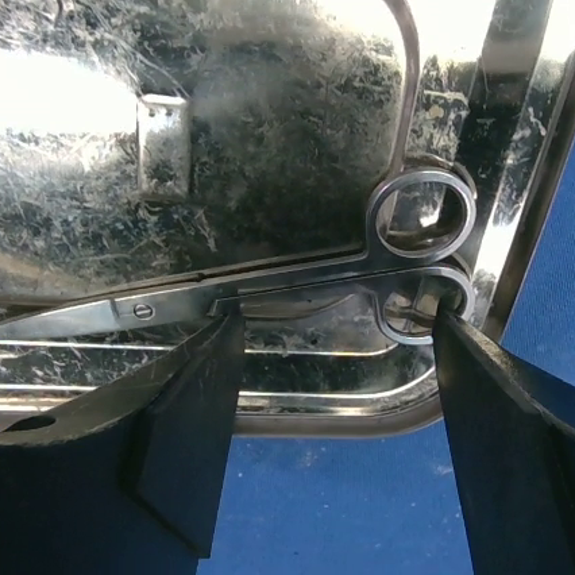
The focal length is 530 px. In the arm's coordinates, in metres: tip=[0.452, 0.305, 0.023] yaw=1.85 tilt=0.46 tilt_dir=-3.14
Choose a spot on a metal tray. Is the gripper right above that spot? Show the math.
Metal tray: at (143, 103)
Going straight down, the gripper lands at: (335, 317)
Error right in the picture ~ -0.043 m
Error up in the picture ~ 0.060 m
Picture right, in the arm's axes = (cos(yaw), sin(yaw)) = (cos(1.85), sin(1.85)) = (-0.276, 0.961)
Picture up, in the arm's axes = (-sin(yaw), cos(yaw)) = (-0.961, -0.276)
Move = error right * picture right + error up * picture up = -0.043 * (-0.276, 0.961) + 0.060 * (-0.961, -0.276) = (-0.046, -0.058) m
Goal = tip + move = (0.452, 0.305) + (-0.046, -0.058) = (0.406, 0.247) m
Length of the move = sqrt((-0.046)**2 + (-0.058)**2) = 0.074 m
Lined up (within 0.02 m)? 0.074 >= 0.02, so no
